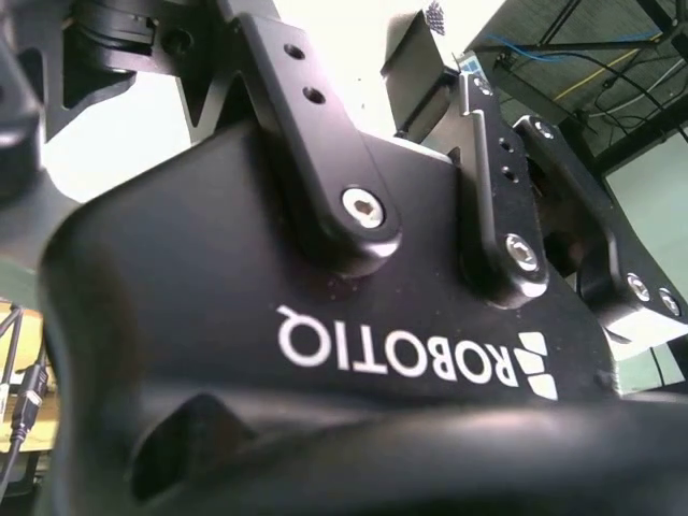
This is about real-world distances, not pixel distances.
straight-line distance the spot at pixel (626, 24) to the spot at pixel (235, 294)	132.4 cm
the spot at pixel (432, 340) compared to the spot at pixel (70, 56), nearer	The spot at pixel (432, 340)
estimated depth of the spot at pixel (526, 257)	8.8 cm
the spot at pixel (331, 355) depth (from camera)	6.5 cm
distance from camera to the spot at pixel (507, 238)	8.9 cm
